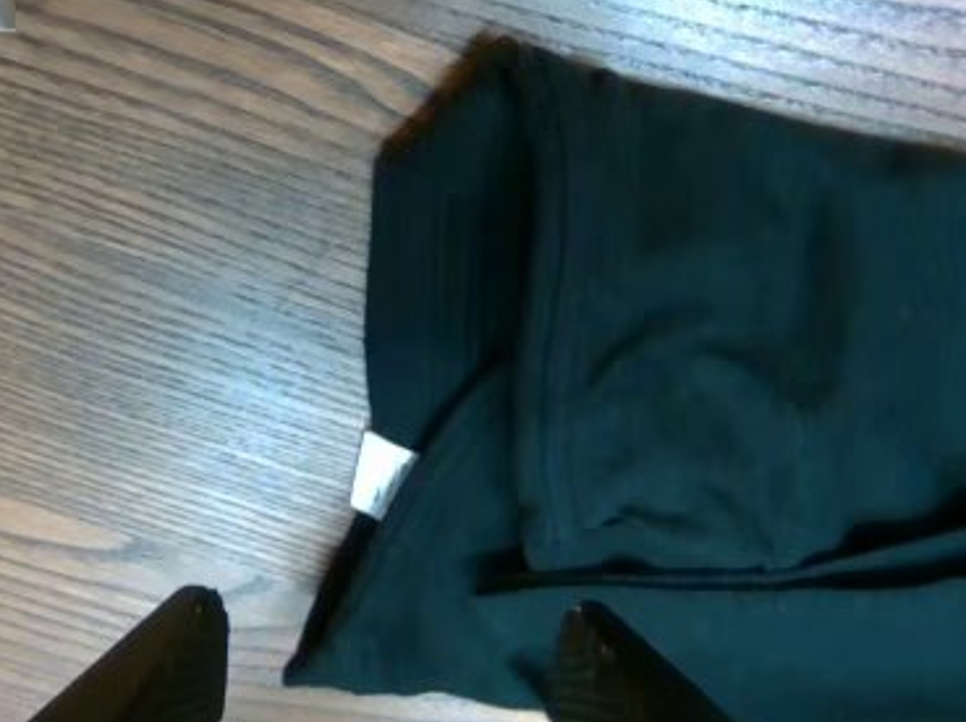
[request] Would taping a card over the left half of the image leave the black cloth located at (802, 378) mostly uncovered?
[reply] yes
[request] Of the right or left border of the picture, which does the black cloth located at (802, 378) sit nearer to?
[reply] right
